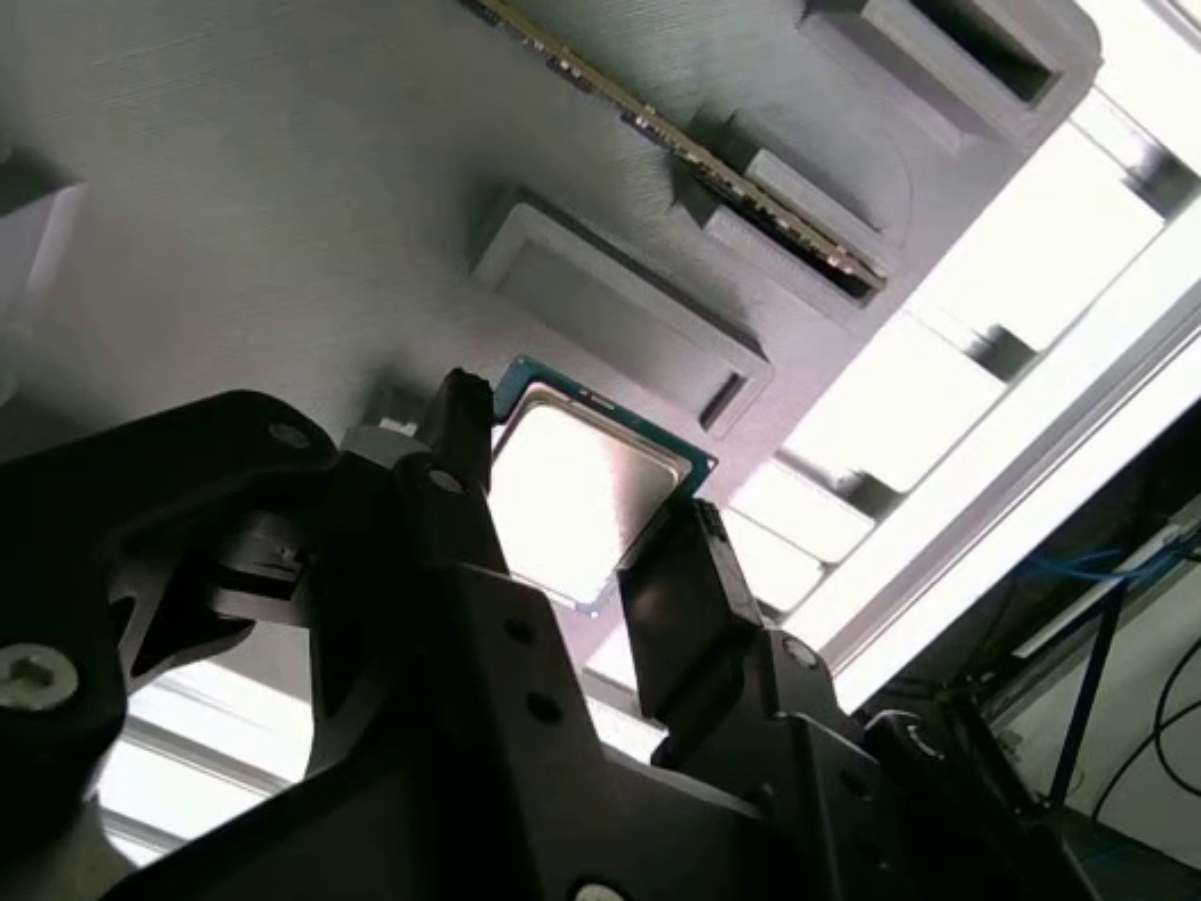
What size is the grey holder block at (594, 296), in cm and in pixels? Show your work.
Actual size: about 5.9 cm
Edges: (490, 228), (753, 400)
Size in pixels = sqrt((753 - 490)^2 + (400 - 228)^2) = 314 px
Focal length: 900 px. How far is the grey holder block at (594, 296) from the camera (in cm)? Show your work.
Distance = focal length * actual size / size in pixels = 900 * 5.9 / 314 = 16.9 cm
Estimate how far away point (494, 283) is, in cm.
16.0
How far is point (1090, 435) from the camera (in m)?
0.196
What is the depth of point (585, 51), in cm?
14.9
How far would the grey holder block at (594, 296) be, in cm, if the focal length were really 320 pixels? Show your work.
Distance = focal length * actual size / size in pixels = 320 * 5.9 / 314 = 6.0 cm
